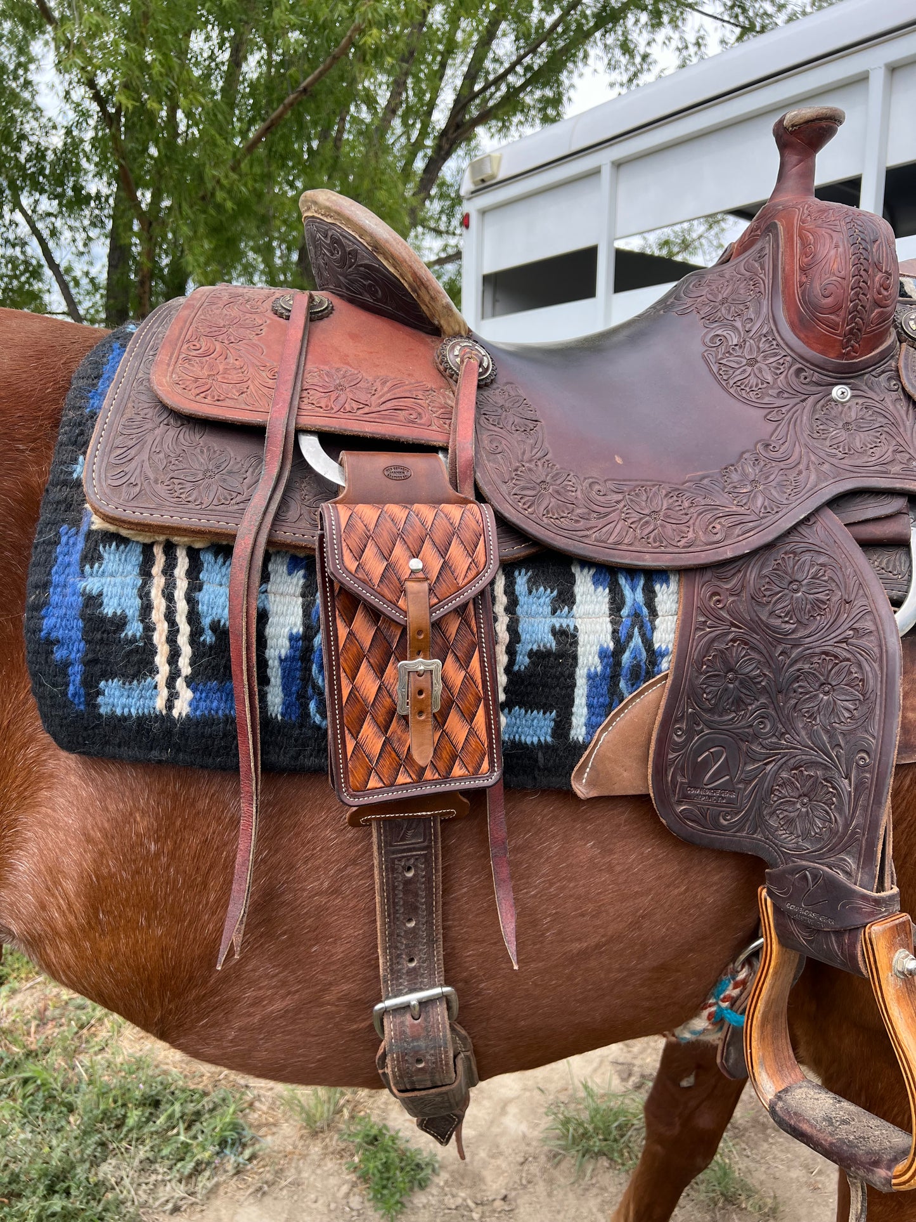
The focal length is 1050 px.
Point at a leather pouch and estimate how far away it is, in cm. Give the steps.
Location: (381, 648)
Endpoints: (403, 506), (411, 797)
Span in the image = sqrt((411 - 403)**2 + (797 - 506)**2) = 291 px
Actual span ~ 22.5 cm
Distance from the camera = focal length * actual span / span in the image = 1050 * 22.5 / 291 = 81.2 cm
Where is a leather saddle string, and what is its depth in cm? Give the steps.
Location: (246, 606)
Endpoints: (221, 963), (299, 293)
Span in the image = sqrt((299 - 221)**2 + (963 - 293)**2) = 675 px
Actual span ~ 51.8 cm
Distance from the camera = focal length * actual span / span in the image = 1050 * 51.8 / 675 = 80.6 cm
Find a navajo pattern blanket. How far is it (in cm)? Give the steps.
Location: (177, 638)
Endpoints: (31, 609), (665, 668)
Span in the image = sqrt((665 - 31)**2 + (668 - 609)**2) = 637 px
Actual span ~ 51.3 cm
Distance from the camera = focal length * actual span / span in the image = 1050 * 51.3 / 637 = 84.6 cm
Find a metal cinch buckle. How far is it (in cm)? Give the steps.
Location: (414, 1004)
Endpoints: (373, 1014), (457, 995)
Span in the image = sqrt((457 - 373)**2 + (1014 - 995)**2) = 86 px
Actual span ~ 7.2 cm
Distance from the camera = focal length * actual span / span in the image = 1050 * 7.2 / 86 = 87.9 cm
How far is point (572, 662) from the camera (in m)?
0.89
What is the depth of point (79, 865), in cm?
85.5
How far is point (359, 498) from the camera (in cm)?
83.3
